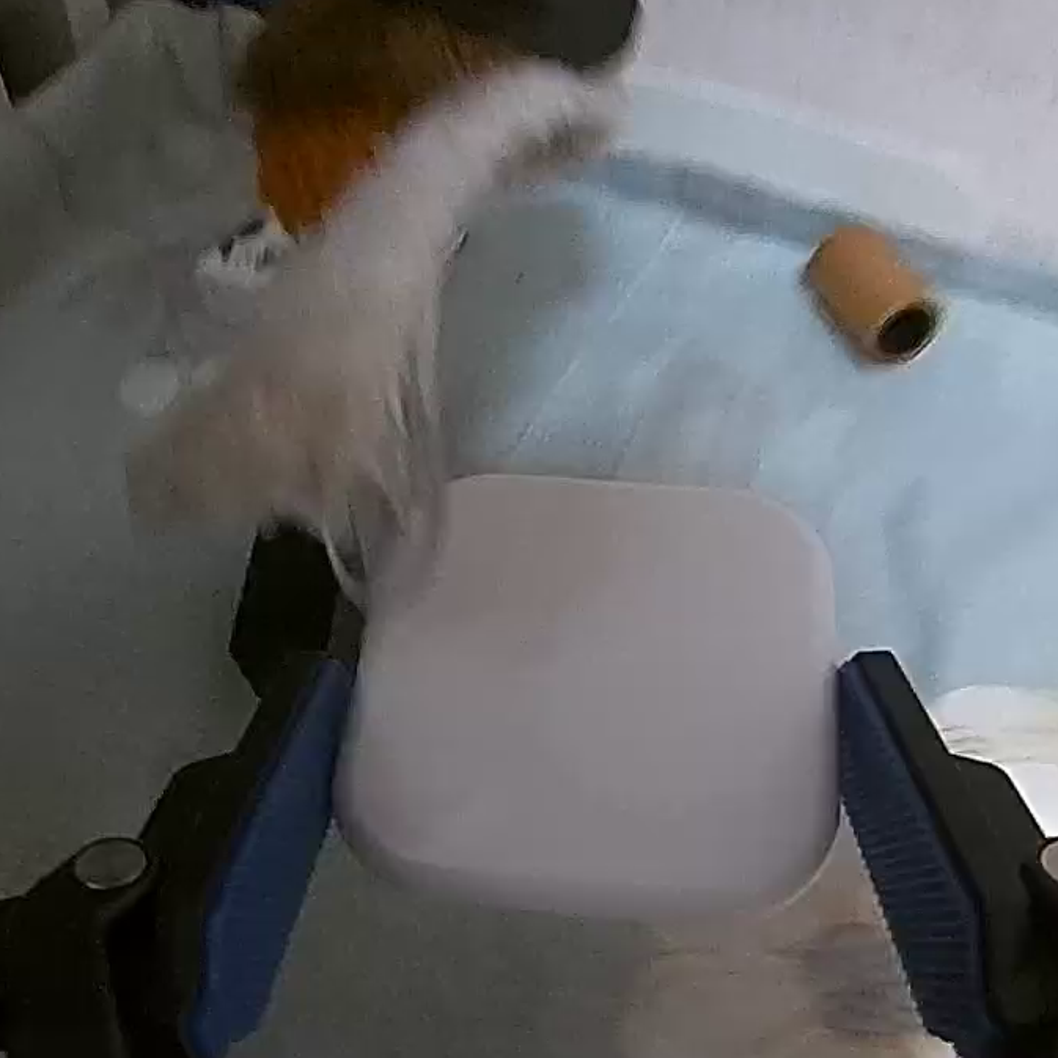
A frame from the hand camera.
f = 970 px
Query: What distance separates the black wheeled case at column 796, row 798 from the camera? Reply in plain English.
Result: I can't answer that: there isn't a black wheeled case in the photo.
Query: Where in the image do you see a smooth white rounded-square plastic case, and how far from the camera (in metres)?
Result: column 591, row 692, 0.12 metres
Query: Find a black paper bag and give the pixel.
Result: I don't see a black paper bag.
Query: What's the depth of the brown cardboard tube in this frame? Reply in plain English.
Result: Approximately 0.24 metres.
